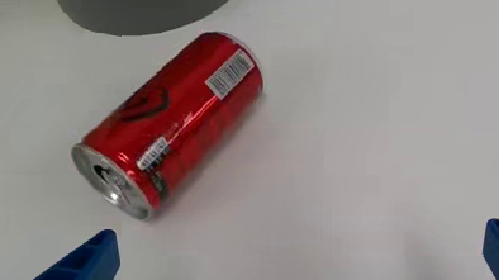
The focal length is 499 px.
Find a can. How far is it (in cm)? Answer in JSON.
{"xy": [171, 123], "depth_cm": 24.8}
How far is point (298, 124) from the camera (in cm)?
30.6
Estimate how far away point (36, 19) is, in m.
0.39
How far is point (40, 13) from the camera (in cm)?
39.8
